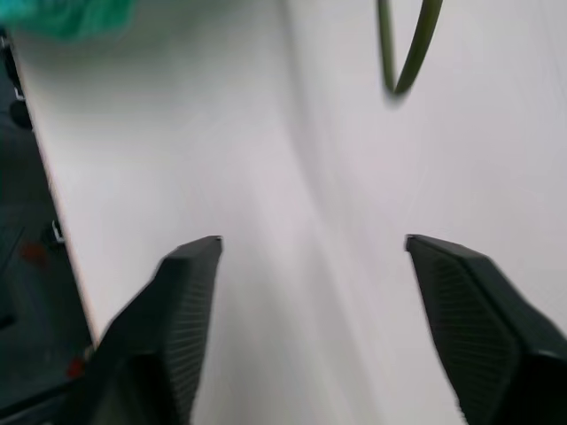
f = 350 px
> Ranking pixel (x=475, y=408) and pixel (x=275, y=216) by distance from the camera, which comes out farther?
Pixel (x=275, y=216).
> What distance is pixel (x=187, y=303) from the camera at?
Approx. 6.9 centimeters.
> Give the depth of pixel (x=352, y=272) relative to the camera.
Approx. 20.1 centimeters.
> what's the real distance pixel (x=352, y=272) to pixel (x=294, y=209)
Approx. 4.9 centimeters.
